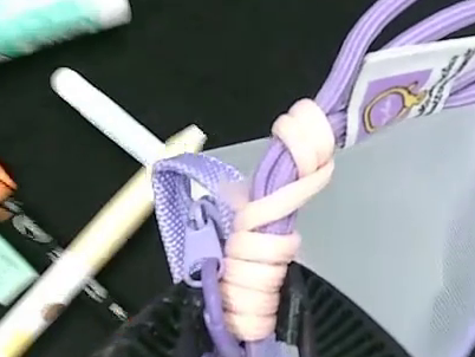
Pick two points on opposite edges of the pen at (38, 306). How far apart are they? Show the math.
Actual size: about 1.3 cm
Opposite edges: (25, 294), (53, 319)
Size in the image = sqrt((53 - 25)^2 + (319 - 294)^2) = 38 px
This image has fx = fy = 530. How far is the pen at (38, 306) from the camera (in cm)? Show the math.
Depth = focal length * actual size / size in the image = 530 * 1.3 / 38 = 18.1 cm
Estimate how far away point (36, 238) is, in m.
0.200
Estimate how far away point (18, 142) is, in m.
0.208
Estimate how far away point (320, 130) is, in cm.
11.5
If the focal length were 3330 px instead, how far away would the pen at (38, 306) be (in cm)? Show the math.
Depth = focal length * actual size / size in the image = 3330 * 1.3 / 38 = 113.9 cm
